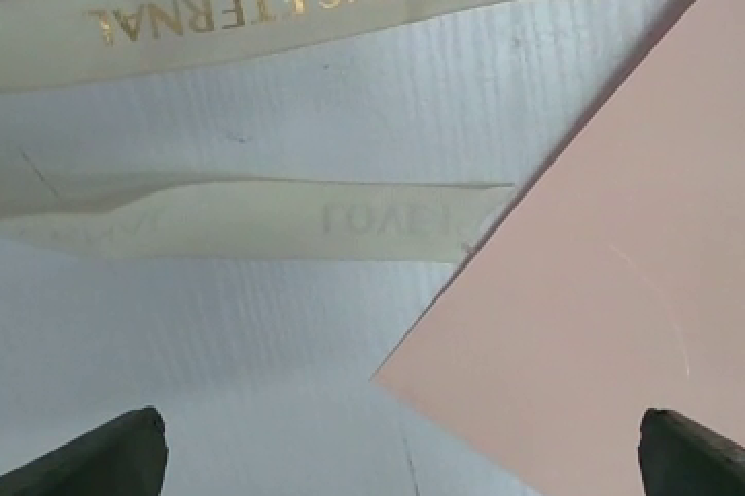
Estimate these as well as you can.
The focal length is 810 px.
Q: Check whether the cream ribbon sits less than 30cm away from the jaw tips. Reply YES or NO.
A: YES.
